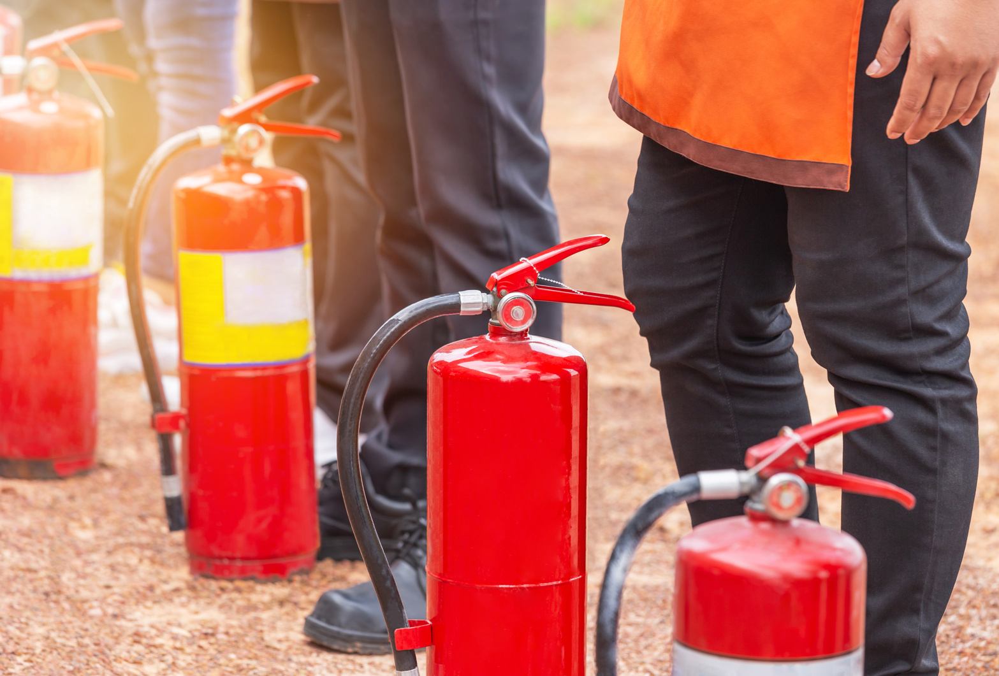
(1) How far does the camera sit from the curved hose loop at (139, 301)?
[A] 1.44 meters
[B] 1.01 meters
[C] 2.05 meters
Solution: C
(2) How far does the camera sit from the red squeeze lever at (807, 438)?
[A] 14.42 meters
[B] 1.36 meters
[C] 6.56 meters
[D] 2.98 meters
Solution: B
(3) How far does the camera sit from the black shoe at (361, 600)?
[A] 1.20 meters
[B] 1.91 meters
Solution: B
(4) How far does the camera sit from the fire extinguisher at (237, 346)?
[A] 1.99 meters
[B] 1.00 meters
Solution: A
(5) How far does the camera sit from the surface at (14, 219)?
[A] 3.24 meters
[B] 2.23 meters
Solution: B
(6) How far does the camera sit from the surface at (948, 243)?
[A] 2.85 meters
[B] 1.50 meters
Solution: B
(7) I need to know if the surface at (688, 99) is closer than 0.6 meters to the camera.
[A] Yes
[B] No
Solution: B
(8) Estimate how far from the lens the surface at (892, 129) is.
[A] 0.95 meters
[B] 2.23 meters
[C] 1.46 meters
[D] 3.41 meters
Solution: C
